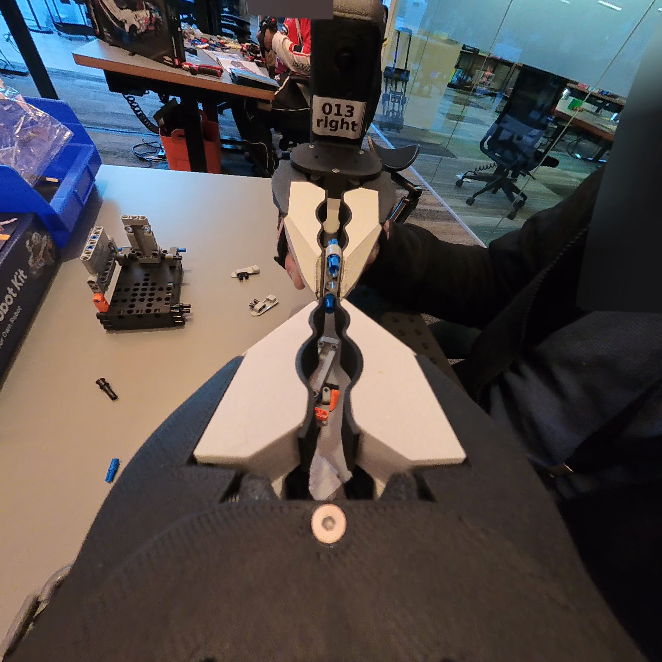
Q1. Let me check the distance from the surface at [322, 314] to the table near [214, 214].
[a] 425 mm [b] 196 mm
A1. [a]

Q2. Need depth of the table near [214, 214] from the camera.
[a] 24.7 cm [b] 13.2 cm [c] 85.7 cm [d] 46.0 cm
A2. [d]

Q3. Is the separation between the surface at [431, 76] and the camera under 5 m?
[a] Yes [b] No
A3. [a]

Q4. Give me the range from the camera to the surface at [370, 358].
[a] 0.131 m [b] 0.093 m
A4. [b]

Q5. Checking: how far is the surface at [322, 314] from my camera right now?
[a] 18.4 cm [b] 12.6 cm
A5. [b]

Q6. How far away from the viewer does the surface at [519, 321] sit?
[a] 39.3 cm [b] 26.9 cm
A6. [b]

